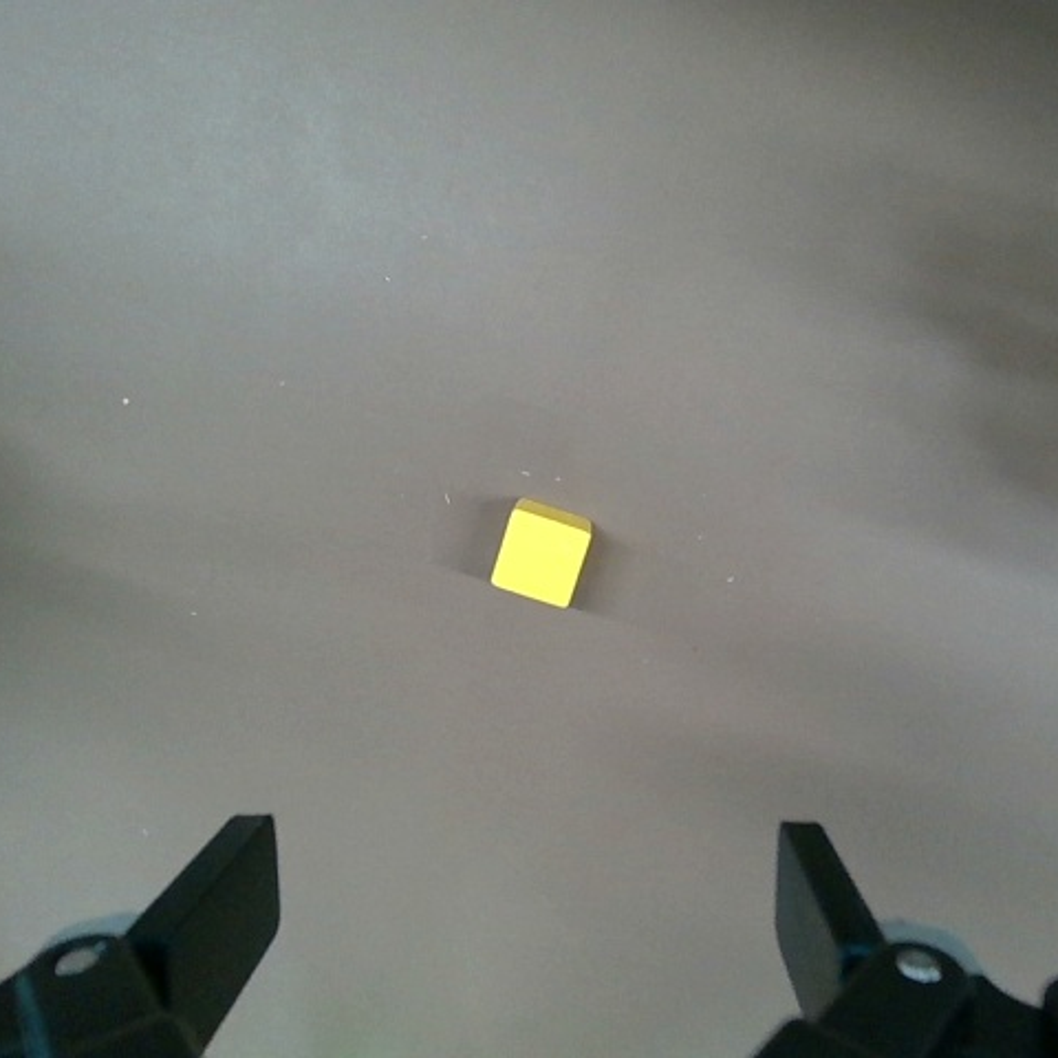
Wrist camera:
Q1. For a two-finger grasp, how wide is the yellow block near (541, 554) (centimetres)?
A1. The yellow block near (541, 554): about 5.0 centimetres.

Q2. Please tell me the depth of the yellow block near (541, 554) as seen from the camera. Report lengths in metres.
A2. Close to 0.513 metres.

